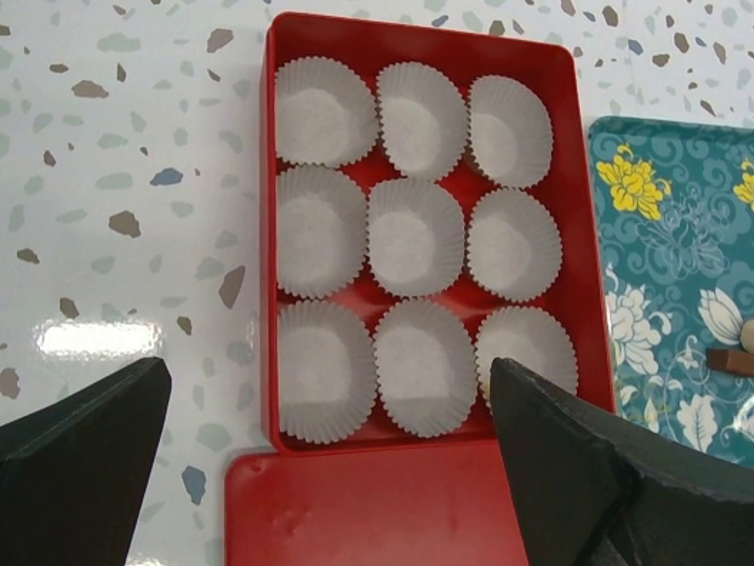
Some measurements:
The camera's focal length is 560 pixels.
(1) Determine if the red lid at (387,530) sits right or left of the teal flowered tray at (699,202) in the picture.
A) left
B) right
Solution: A) left
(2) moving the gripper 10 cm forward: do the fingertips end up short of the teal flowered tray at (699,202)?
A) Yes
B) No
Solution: A) Yes
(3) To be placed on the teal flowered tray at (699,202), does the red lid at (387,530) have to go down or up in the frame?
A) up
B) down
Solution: A) up
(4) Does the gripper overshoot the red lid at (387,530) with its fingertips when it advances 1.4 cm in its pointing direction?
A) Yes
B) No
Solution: B) No
